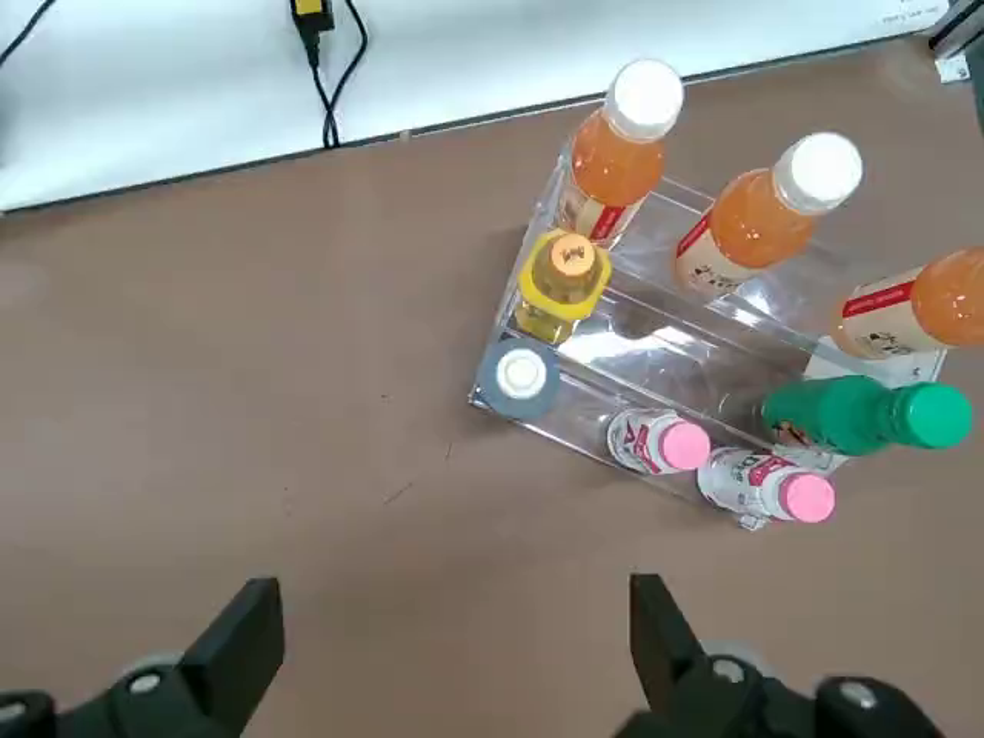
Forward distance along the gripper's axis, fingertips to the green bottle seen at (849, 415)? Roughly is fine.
About 30 centimeters.

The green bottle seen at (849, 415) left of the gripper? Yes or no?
No.

